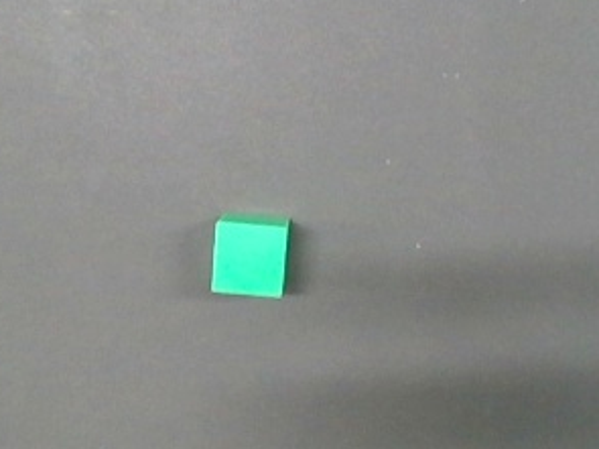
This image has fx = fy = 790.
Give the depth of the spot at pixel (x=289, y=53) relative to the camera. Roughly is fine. 41 centimetres
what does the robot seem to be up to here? probably picking up a block
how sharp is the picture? a bit soft and grainy
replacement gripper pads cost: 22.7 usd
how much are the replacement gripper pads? the replacement gripper pads cost 22.7 usd.
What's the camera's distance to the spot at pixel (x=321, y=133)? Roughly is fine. 41 centimetres
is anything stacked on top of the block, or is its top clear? top is clear
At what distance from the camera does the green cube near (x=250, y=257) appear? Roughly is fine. 39 centimetres
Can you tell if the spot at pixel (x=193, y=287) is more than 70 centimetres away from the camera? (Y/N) N
